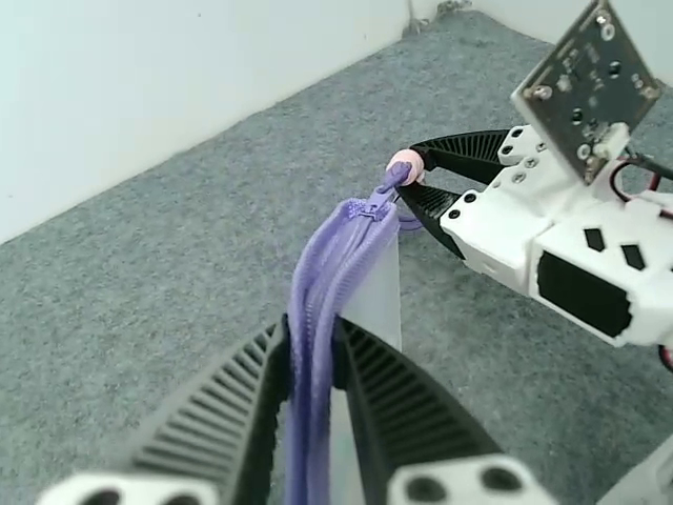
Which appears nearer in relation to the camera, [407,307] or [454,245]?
[454,245]

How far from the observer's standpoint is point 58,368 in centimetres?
37.7

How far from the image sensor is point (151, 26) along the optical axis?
45.3 centimetres

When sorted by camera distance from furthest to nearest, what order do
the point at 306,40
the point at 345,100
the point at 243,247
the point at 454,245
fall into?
the point at 345,100, the point at 306,40, the point at 243,247, the point at 454,245

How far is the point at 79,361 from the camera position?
1.251 ft

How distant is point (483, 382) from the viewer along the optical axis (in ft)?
1.163

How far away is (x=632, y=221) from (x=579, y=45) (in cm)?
7.4

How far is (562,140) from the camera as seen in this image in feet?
0.638

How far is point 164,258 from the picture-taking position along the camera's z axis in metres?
0.453

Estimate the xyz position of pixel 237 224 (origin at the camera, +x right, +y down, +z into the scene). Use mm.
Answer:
(-99, -29, 481)

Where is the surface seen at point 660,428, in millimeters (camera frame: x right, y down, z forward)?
(224, 121, 325)

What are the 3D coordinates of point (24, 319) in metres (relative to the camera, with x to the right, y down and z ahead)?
(-0.268, 0.057, 0.411)

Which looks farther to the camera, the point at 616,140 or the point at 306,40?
the point at 306,40

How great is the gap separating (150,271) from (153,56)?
21.2cm

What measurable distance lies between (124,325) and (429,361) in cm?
25.4

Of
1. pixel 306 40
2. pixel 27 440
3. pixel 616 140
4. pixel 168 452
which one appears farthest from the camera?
pixel 306 40

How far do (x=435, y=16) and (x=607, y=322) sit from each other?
25.16 inches

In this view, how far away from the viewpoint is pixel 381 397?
0.323 feet

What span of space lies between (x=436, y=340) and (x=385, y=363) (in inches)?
11.16

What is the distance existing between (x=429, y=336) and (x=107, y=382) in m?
0.254

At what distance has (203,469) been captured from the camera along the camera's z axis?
0.260 ft

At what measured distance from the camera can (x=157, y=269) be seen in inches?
17.50

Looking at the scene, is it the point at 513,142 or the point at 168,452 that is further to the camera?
the point at 513,142
